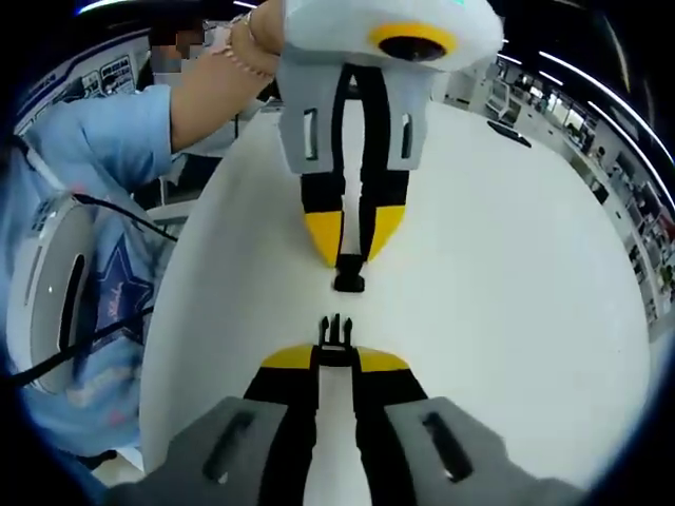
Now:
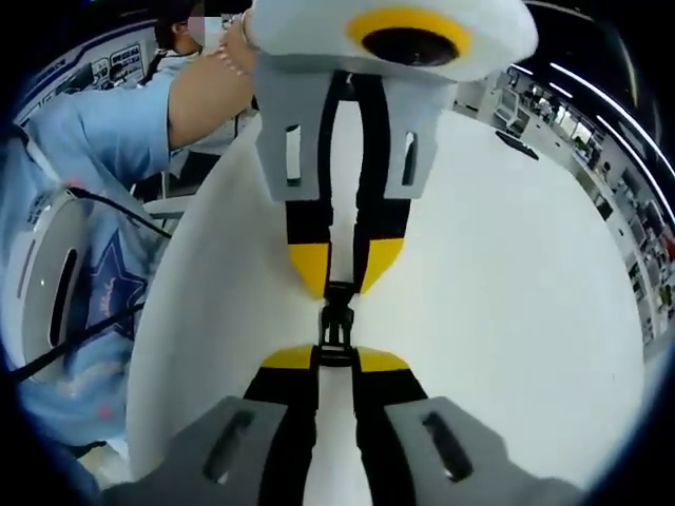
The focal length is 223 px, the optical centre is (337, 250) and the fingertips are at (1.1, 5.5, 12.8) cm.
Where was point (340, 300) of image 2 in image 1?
[351, 269]
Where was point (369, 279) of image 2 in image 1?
[376, 246]
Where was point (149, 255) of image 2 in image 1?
[154, 259]
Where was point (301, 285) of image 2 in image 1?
[315, 253]
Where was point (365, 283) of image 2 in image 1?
[372, 249]
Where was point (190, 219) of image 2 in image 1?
[203, 208]
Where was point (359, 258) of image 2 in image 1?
[365, 228]
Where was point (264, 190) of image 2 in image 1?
[282, 166]
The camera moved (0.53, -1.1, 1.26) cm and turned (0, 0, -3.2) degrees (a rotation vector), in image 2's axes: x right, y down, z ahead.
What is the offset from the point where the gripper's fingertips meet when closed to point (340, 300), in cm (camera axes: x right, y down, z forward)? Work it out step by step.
Match in image 1: (351, 269)
Lens distortion: too large to triangulate
Estimated depth ≈ 14.4 cm
Right of the camera = (x − centre x) × depth ÷ focal length = (340 − 337) × 14.4 ÷ 223 = 0.2 cm
Down from the camera = (y − centre y) × depth ÷ focal length = (300 − 250) × 14.4 ÷ 223 = 3.2 cm
From the fingertips = (right, down, depth) − fingertips = (0.2, 3.2, 14.4) − (1.1, 5.5, 12.8) = (-0.9, -2.3, 1.6) cm
Between the fingers? no
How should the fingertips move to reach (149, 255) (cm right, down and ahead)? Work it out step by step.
Match in image 1: (154, 259)
Lens distortion: too large to triangulate
Estimated depth ≈ 20.6 cm
Right of the camera ≈ -23.9 cm
Down from the camera ≈ 0.6 cm
From the fingertips = (right, down, depth) − fingertips = (-23.9, 0.6, 20.6) − (1.1, 5.5, 12.8) = (-25.0, -4.9, 7.8) cm
Between the fingers? no
